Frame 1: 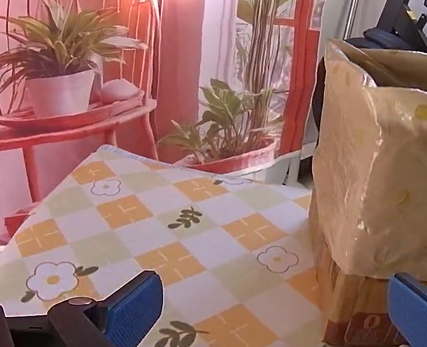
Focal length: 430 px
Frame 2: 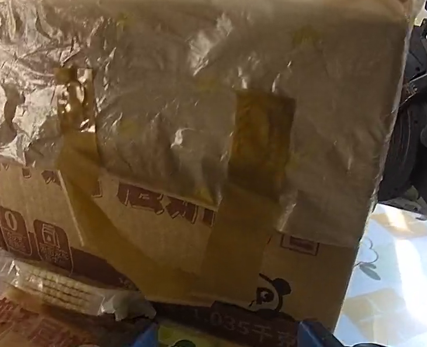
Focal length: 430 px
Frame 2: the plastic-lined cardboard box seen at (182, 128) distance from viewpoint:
8.8 inches
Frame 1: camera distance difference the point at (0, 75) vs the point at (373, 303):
16.0 inches
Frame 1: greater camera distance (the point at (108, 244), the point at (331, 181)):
the point at (108, 244)
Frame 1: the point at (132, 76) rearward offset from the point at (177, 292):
18.4 inches
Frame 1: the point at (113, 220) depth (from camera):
19.7 inches
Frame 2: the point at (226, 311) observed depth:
10.4 inches
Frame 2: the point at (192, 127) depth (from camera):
8.7 inches
